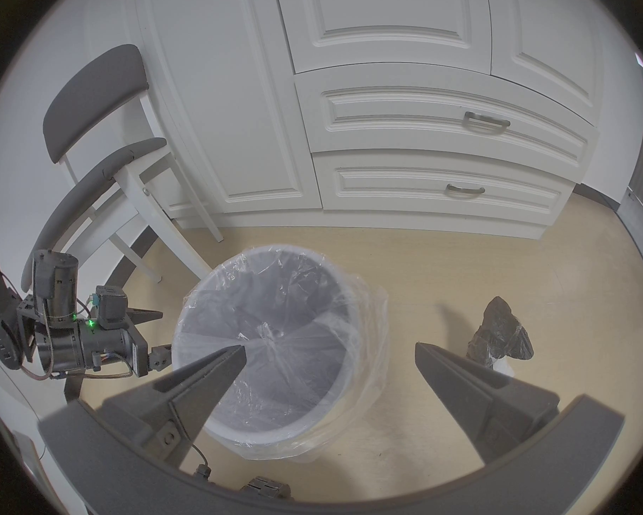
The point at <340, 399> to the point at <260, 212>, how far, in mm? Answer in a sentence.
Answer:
The point at <260, 212> lies at a distance from the point at <340, 399> of about 624mm.
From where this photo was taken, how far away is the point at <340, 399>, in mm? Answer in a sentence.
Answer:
From the viewpoint of this photo, the point at <340, 399> is 127mm away.
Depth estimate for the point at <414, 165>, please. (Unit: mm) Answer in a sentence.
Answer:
The estimated depth of the point at <414, 165> from the camera is 379mm.
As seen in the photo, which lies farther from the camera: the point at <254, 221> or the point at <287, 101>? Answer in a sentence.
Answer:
Measured from the camera, the farther of the point at <254, 221> and the point at <287, 101> is the point at <254, 221>.
